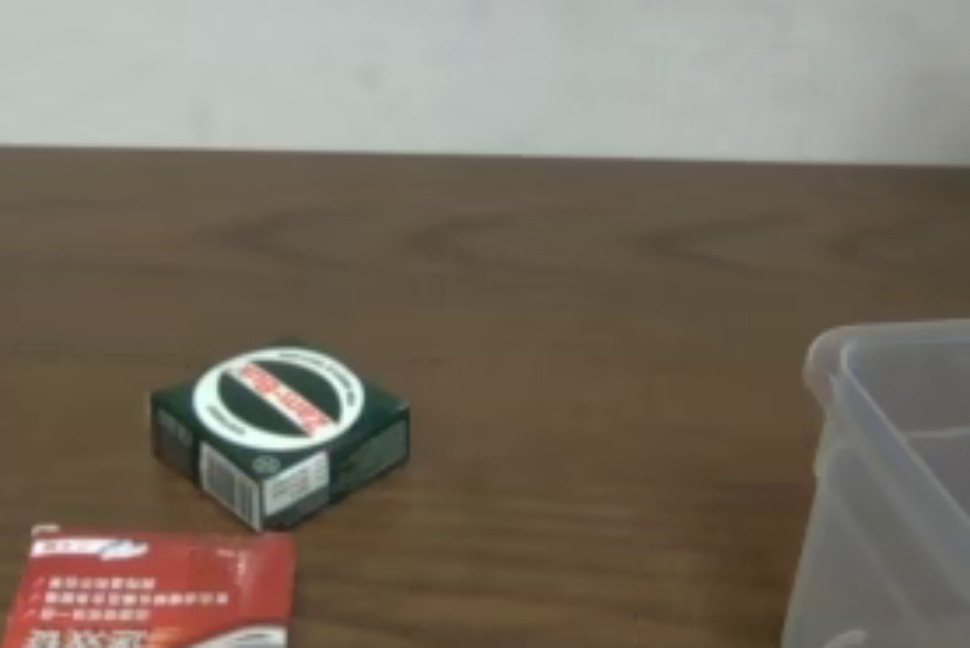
Is the dark green Zam-Buk box at x=274, y=429 skinnier than 0.04 meters? Return a boolean.
false
With the gripper camera fixed, should the dark green Zam-Buk box at x=274, y=429 be shifted right or left to centre it horizontally?
right
